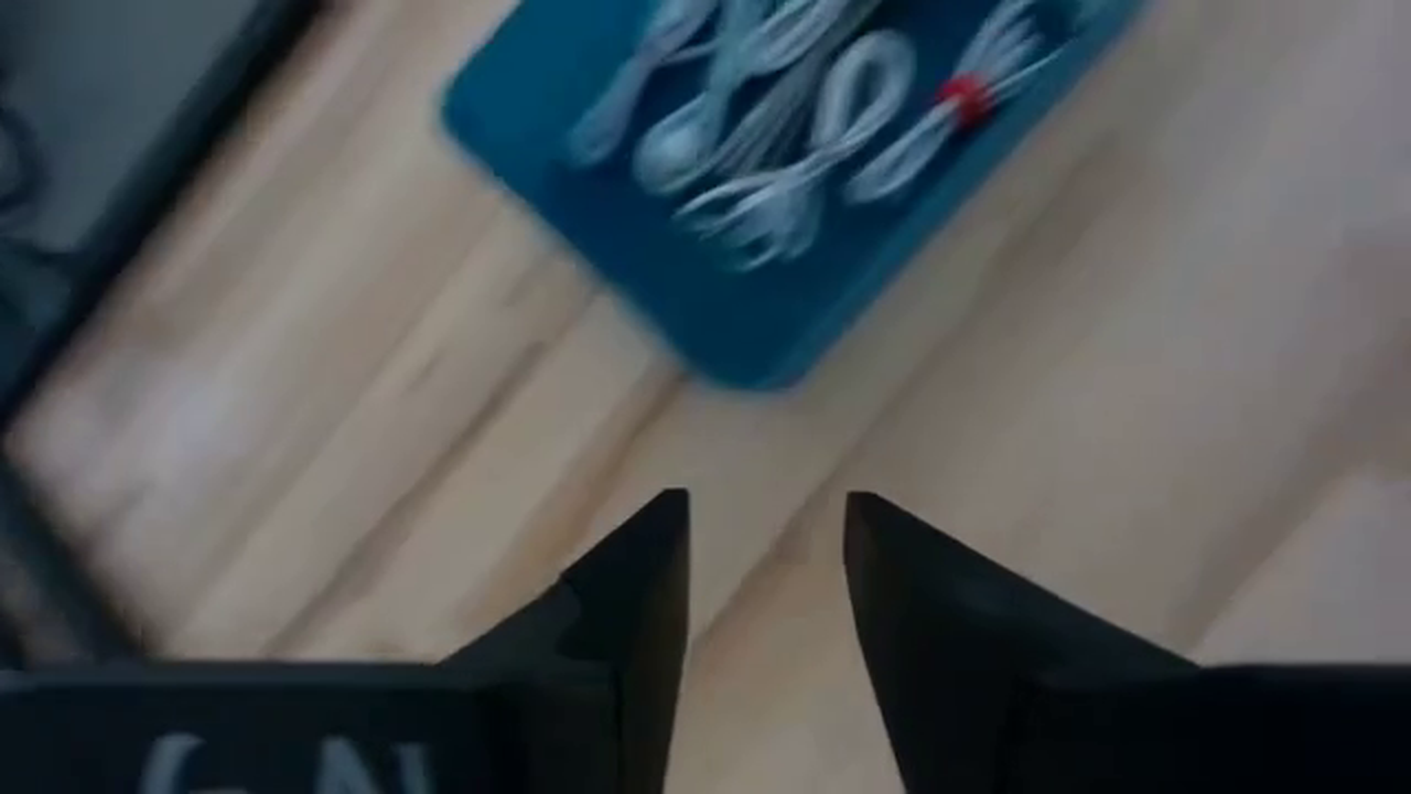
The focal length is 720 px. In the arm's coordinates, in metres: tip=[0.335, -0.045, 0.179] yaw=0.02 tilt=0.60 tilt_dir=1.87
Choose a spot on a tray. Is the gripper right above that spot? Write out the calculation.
Tray: pixel (752, 323)
Spot straight below the gripper: (825, 554)
Error right in the image ≈ -0.027 m
Error up in the image ≈ 0.099 m
Image right, in the arm's axes = (cos(yaw), sin(yaw)) = (cos(0.02), sin(0.02)) = (1.000, 0.020)
Image up, in the arm's axes = (-sin(yaw), cos(yaw)) = (-0.020, 1.000)
Move = error right × image right + error up × image up = -0.027 × (1.000, 0.020) + 0.099 × (-0.020, 1.000) = (-0.029, 0.098) m
Target = tip + move = (0.335, -0.045) + (-0.029, 0.098) = (0.306, 0.053) m
Length of the move = √((-0.029)² + 0.098²) = 0.102 m
Lined up (within 0.02 m)? 0.102 ≥ 0.02, so no
